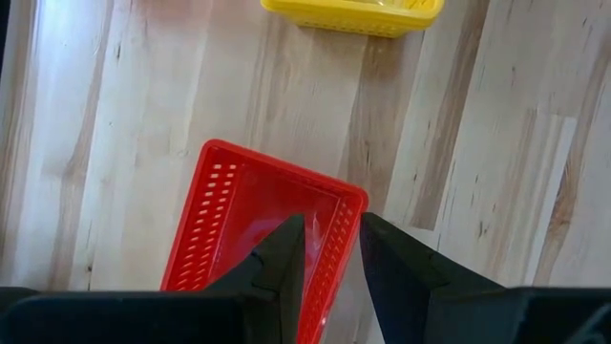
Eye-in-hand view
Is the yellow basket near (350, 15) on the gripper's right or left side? Right.
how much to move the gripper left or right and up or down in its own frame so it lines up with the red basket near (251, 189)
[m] Left by 0.058 m and down by 0.045 m.
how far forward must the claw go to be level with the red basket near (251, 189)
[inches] Around 5.7 in.
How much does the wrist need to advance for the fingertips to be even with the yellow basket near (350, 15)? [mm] Around 133 mm.
